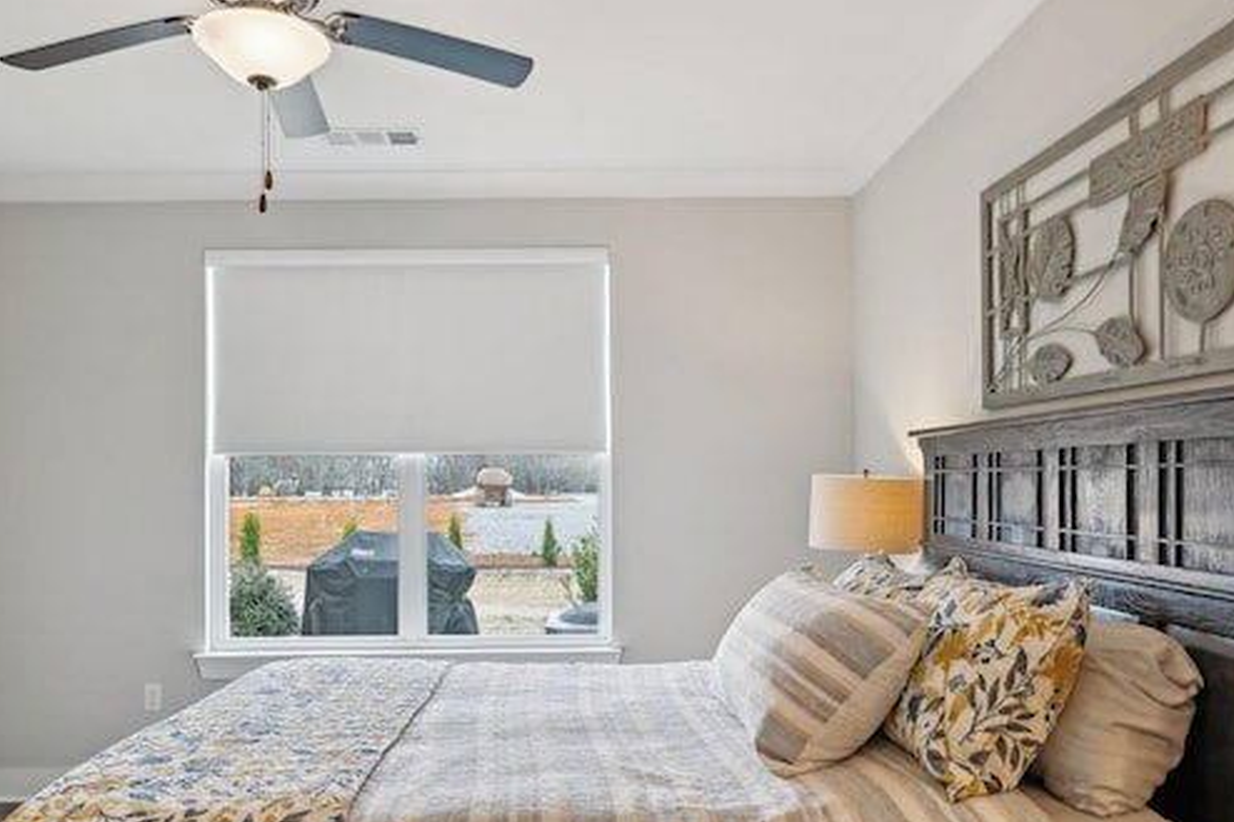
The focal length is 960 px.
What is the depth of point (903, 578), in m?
2.561
